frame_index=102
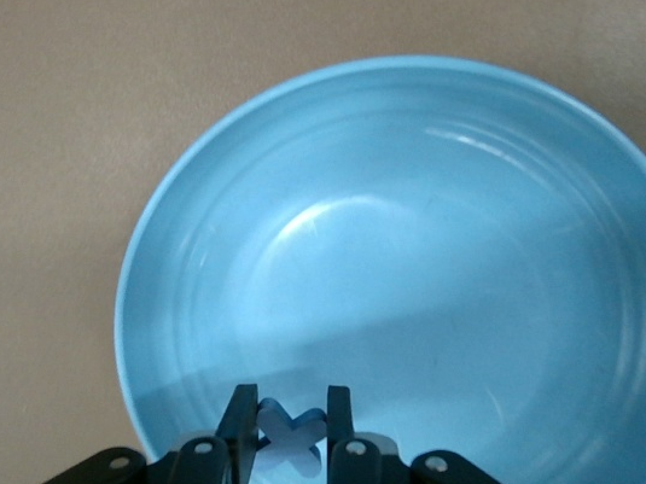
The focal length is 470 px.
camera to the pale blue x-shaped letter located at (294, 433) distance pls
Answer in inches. From where the picture was taken, the pale blue x-shaped letter located at (294, 433) is about 5.8 inches away.
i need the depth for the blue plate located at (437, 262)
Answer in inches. The blue plate located at (437, 262) lies at roughly 6.8 inches from the camera.
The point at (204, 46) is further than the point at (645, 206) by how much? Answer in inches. The camera's distance to the point at (204, 46) is greater than its distance to the point at (645, 206) by 0.9 inches.
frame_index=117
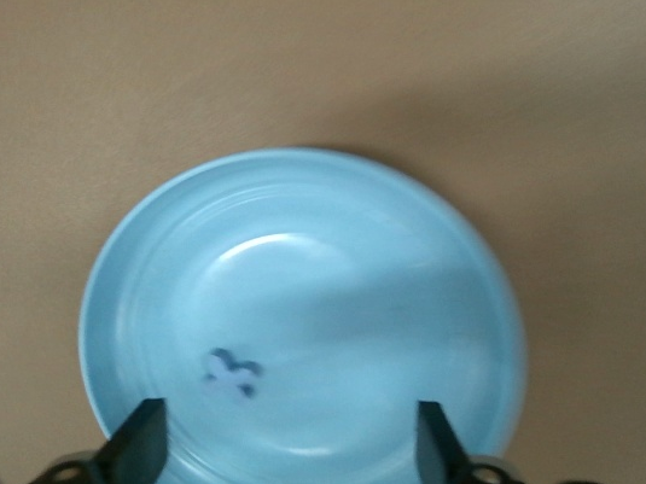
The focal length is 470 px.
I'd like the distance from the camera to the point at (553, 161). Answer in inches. From the lens, the point at (553, 161) is about 8.1 inches away.
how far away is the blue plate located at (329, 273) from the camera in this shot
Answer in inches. The camera's distance to the blue plate located at (329, 273) comes out to 8.6 inches.
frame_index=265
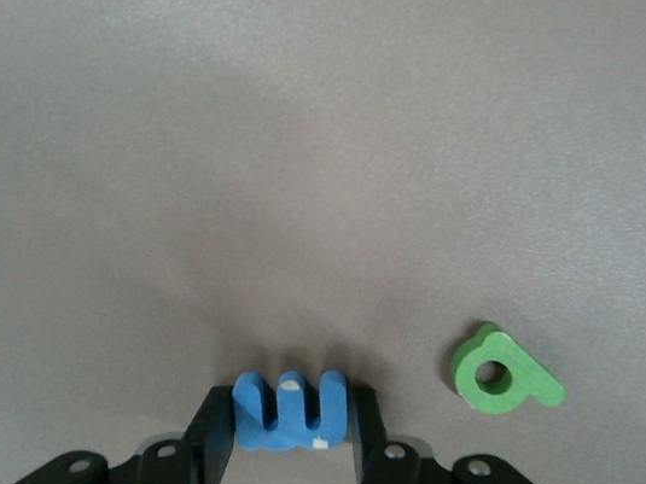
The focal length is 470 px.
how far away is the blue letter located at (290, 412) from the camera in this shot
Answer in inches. The range from the camera to the blue letter located at (290, 412) is 5.6 inches.
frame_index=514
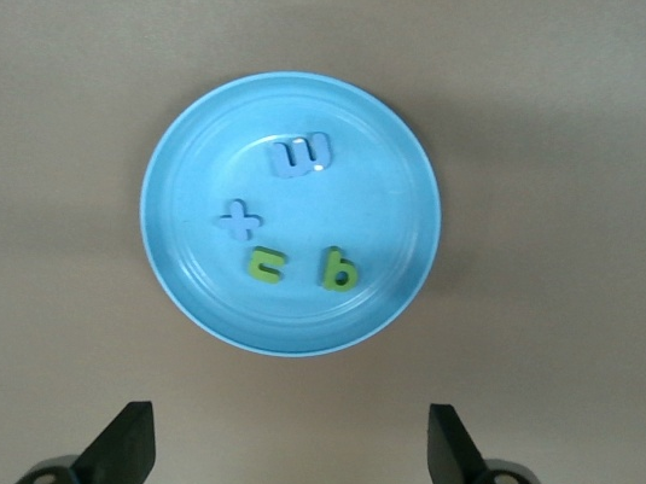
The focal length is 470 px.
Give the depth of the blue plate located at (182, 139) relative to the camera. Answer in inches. The camera's distance to the blue plate located at (182, 139) comes out to 11.8 inches.
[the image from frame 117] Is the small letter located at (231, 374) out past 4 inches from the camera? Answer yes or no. Yes
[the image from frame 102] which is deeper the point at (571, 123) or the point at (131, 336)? Of the point at (571, 123) and the point at (131, 336), the one farther from the camera is the point at (131, 336).
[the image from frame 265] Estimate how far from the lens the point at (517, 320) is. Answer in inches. The image puts the point at (517, 320) at a depth of 5.8 inches.
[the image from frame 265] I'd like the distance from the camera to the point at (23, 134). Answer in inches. The point at (23, 134) appears at a camera distance of 5.6 inches.
